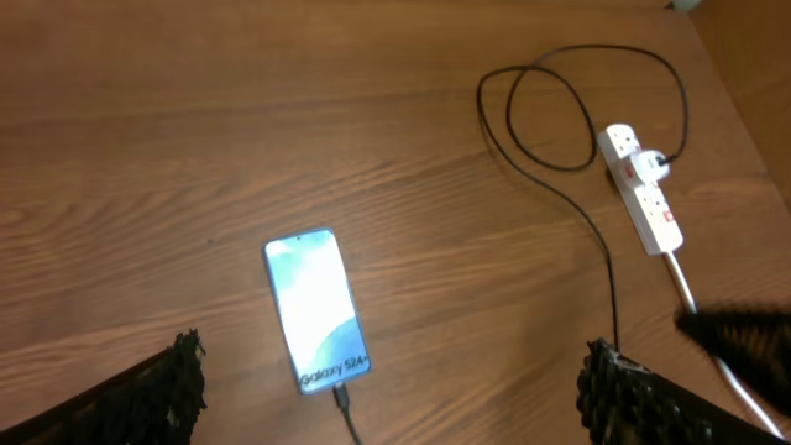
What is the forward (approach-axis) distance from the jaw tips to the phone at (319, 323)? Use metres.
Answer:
0.251 m
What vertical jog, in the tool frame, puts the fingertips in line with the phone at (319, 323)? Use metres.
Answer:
0.199 m down
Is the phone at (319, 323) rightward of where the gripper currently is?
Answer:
no
